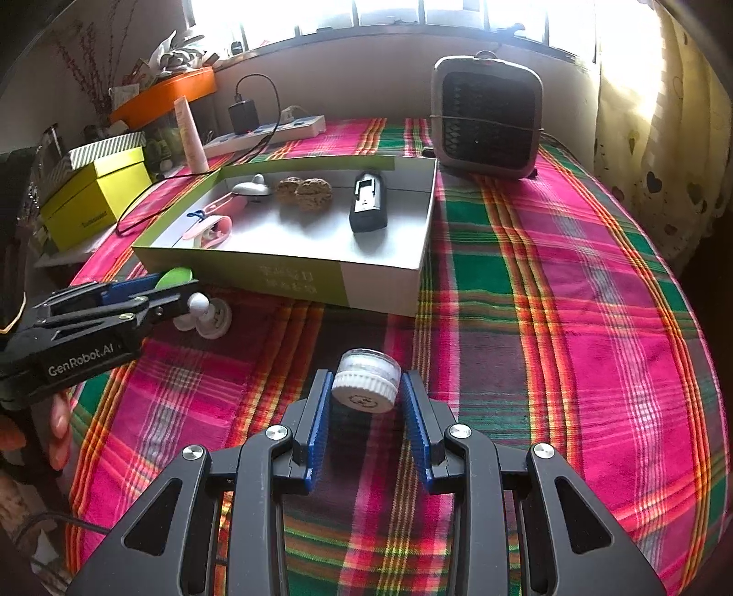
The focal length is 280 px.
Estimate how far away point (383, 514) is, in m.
0.092
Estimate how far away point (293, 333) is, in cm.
15.4
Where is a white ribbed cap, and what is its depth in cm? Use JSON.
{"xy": [365, 383], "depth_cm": 10.4}
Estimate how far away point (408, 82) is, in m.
0.447
